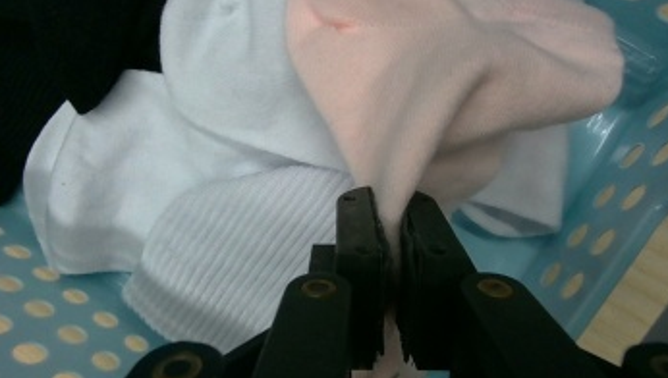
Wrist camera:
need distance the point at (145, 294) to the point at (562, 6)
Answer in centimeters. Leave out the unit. 16
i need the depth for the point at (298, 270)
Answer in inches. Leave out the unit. 6
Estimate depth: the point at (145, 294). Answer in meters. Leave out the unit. 0.16
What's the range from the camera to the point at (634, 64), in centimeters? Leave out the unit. 15
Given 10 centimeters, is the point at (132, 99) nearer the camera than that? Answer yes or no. No
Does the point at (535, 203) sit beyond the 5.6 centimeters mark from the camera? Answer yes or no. Yes
